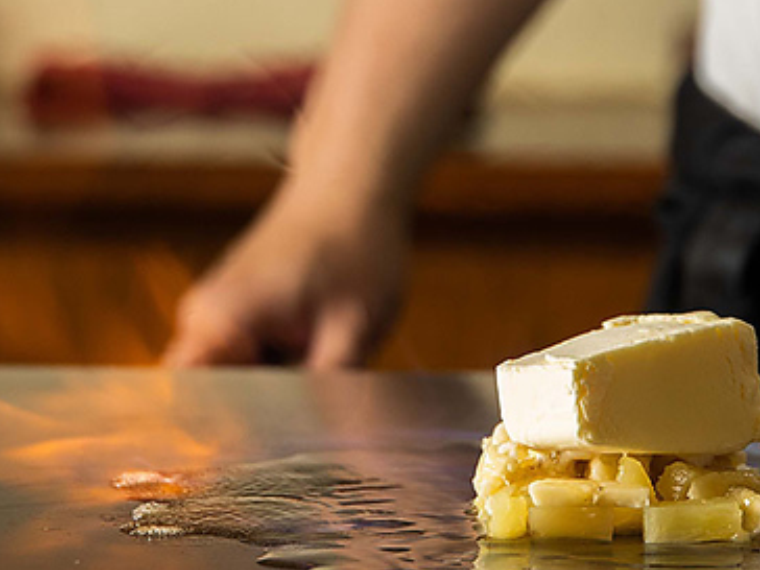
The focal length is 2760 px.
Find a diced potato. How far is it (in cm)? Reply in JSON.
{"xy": [694, 523], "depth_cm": 80.0}
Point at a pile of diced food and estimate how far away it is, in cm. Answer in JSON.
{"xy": [633, 435], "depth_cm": 82.1}
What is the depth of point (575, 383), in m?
0.81
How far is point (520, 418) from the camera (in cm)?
83.0
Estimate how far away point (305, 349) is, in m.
1.22
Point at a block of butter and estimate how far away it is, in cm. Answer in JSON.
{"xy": [644, 389], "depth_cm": 82.0}
